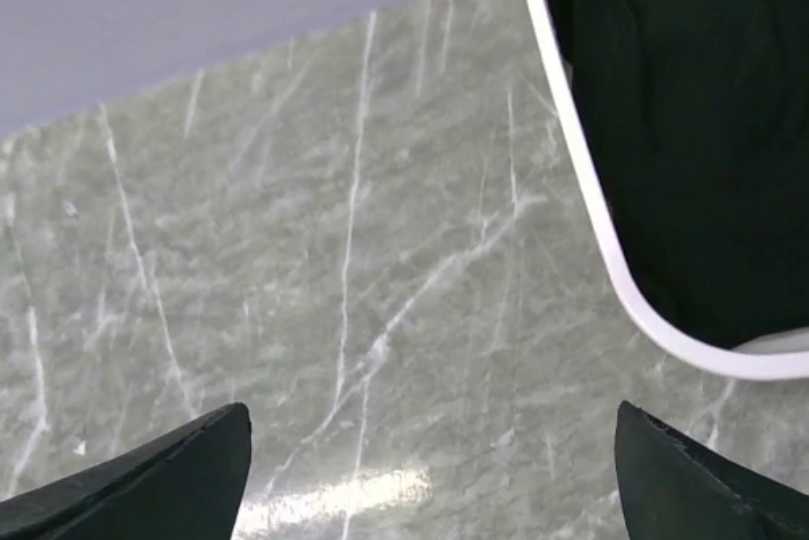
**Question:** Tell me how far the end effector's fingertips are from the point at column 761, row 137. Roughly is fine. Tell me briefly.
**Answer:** 33 cm, roughly.

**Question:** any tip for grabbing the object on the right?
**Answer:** Pinch it by the exposed rim, with one finger on each side of the edge, and lift slowly.

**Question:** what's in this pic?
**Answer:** A grey marble-look surface with white veins, part of a white-rimmed object with a dark interior at the upper right, and two dark gripper fingers at the bottom.

